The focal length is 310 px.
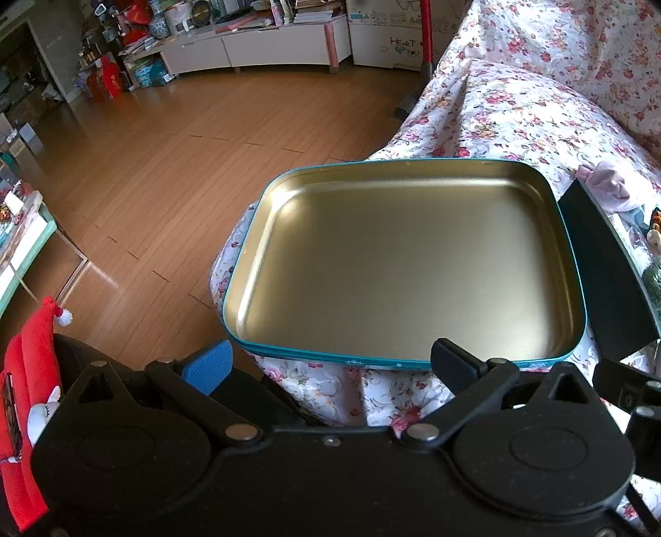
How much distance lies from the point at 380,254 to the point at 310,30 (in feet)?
4.557

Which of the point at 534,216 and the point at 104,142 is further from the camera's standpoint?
the point at 104,142

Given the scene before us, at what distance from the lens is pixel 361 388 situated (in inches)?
9.15

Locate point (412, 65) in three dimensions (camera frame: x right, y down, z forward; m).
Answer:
(0.373, -0.964, 1.201)

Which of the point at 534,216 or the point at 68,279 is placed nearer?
the point at 534,216

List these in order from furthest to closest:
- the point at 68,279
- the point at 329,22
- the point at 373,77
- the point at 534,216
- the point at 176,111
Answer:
1. the point at 176,111
2. the point at 373,77
3. the point at 329,22
4. the point at 68,279
5. the point at 534,216

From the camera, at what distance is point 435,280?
249 millimetres

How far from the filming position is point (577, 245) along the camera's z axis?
212 mm

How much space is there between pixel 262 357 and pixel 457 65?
682mm

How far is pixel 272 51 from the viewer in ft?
4.271

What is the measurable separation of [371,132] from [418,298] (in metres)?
0.911

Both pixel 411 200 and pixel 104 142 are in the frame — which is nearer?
pixel 411 200

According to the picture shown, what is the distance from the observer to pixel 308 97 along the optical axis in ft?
3.938

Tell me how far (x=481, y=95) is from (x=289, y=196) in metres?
0.373

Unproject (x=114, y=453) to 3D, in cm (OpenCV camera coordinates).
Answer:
(-4.5, 3.8, 4.3)

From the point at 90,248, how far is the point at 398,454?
128.5cm

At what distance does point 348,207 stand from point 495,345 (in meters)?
0.194

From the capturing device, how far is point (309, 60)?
4.196ft

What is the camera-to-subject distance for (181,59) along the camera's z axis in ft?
5.142

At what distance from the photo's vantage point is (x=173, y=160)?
1.107 m

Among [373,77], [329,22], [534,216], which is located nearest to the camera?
[534,216]

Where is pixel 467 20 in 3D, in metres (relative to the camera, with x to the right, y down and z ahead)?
(0.293, -0.547, 0.465)

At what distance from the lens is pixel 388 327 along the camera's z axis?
238mm
